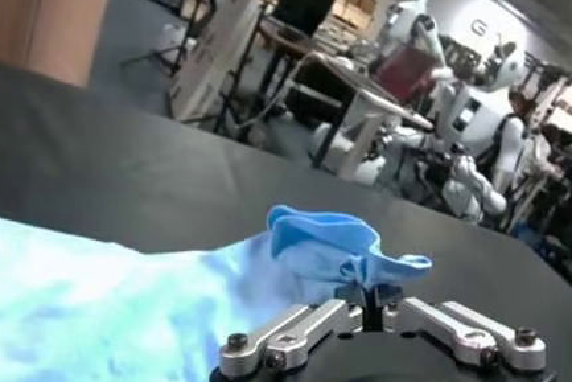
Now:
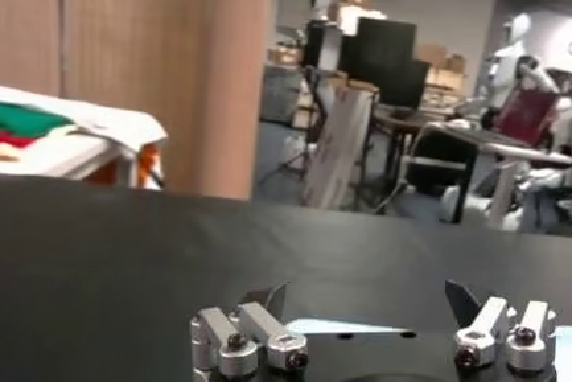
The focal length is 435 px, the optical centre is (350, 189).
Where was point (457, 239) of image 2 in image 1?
[265, 168]
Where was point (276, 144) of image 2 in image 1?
[154, 28]
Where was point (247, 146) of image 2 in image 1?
[94, 14]
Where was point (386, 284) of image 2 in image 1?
[153, 194]
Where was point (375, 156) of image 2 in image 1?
[254, 71]
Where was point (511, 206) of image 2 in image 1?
[370, 155]
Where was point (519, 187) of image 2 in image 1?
[383, 138]
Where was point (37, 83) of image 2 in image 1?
out of view
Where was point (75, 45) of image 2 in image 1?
out of view
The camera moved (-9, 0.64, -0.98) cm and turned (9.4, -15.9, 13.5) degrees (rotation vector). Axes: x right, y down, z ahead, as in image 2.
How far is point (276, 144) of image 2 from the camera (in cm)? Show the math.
Same point in image 1: (154, 28)
Lens distortion: small
With the camera's turn undone = (154, 28) rotated by (-9.4, 15.9, -13.5) degrees = (270, 145)
Disparity in x = 270 − 276 = -6 px, too small to triangulate
Estimated depth ≈ 477.3 cm
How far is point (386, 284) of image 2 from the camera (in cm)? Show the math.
Same point in image 1: (153, 194)
Lens distortion: small
With the camera's turn undone = (153, 194) rotated by (-9.4, 15.9, -13.5) degrees = (296, 293)
Disparity in x = 296 − 386 = -90 px
Pixels from centre = 296 − 350 = -54 px
Depth = (focal length × move right − pixels from centre × move ahead) / disparity = (435 × (-9) − (-54) × (-0.98)) / (-90) = (-3915 − 52.92) / (-90) = -3967.92 / (-90) = 44.1 cm
